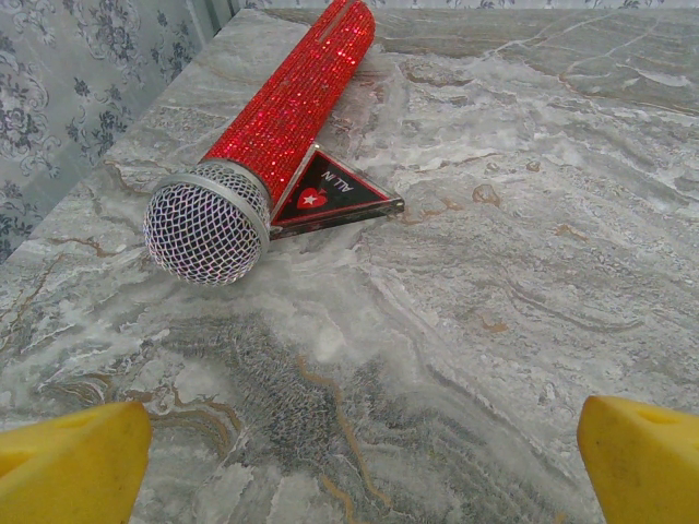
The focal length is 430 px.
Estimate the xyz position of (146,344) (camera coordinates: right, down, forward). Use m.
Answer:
(-0.083, 0.034, 0.176)

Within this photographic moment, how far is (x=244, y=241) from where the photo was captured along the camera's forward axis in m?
0.174

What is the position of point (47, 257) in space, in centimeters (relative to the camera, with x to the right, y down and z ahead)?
(-15.1, -0.3, 21.4)

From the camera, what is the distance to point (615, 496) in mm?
81

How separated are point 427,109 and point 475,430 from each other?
0.625 feet

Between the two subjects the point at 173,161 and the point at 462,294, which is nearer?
the point at 462,294

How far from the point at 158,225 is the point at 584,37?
1.017ft

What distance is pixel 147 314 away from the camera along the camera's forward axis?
18.5cm

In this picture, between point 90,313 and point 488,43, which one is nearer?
point 90,313

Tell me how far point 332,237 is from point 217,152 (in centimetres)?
6.4

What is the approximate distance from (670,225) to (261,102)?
0.658 feet

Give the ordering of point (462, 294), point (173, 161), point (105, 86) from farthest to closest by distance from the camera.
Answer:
point (105, 86)
point (173, 161)
point (462, 294)

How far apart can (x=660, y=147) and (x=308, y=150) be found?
18.5 cm

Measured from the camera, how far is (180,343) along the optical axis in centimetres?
17.5

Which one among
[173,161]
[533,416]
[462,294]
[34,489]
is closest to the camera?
[34,489]

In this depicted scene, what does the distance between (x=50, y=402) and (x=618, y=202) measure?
25.9cm

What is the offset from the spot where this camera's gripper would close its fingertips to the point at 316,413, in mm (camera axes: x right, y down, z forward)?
(-13, 19, 59)

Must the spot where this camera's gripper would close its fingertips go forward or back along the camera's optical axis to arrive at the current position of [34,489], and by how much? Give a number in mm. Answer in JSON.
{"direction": "back", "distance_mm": 30}

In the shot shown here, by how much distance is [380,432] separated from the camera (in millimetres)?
146

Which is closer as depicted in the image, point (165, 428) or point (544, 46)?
point (165, 428)

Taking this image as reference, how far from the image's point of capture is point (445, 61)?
0.968 feet

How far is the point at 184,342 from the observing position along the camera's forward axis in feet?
0.573

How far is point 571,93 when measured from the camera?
258 mm

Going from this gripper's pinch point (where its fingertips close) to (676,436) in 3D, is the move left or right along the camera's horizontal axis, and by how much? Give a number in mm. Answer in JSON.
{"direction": "right", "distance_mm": 53}

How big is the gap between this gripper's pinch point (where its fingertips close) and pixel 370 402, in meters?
0.062

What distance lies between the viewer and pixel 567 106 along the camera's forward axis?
0.821 ft

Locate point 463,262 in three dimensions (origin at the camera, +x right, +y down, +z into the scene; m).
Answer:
(0.051, 0.000, 0.187)
